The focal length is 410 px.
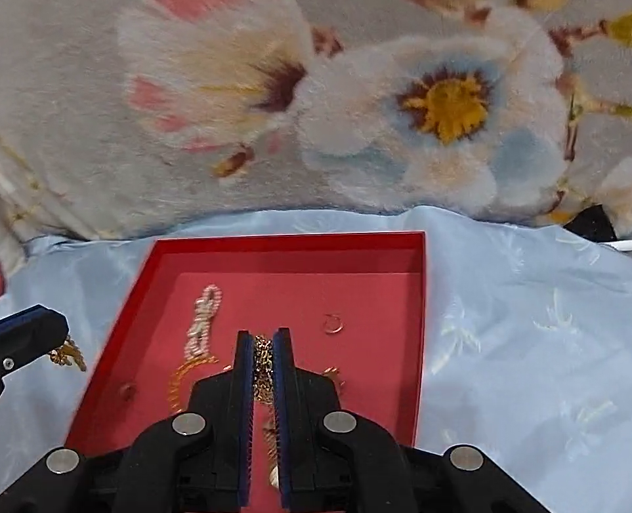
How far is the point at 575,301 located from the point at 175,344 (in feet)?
1.106

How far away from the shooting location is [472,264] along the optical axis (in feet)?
1.046

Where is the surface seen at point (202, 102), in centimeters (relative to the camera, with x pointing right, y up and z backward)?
(-9.0, 12.5, -30.5)

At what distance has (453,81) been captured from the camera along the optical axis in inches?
9.81

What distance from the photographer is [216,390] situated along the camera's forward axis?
9.4cm

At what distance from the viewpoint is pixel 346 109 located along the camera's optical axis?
291 millimetres

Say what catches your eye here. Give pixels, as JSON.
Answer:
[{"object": "gold chain", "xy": [263, 368]}, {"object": "gold bangle", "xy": [184, 381]}, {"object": "red tray", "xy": [413, 328]}]

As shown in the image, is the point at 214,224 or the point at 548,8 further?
the point at 214,224

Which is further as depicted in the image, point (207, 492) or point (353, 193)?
point (353, 193)

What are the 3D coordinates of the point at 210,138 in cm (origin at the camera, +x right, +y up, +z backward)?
(-9.1, 10.4, -33.8)

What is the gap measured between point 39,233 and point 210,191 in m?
0.342

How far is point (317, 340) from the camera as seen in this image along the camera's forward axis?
310 millimetres

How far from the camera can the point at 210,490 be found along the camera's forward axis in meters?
0.065

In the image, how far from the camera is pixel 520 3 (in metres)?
0.188

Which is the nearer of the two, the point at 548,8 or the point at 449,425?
the point at 548,8

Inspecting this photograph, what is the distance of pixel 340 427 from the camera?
79mm

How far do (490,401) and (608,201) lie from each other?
21.6cm

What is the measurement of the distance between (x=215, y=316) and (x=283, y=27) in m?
0.241
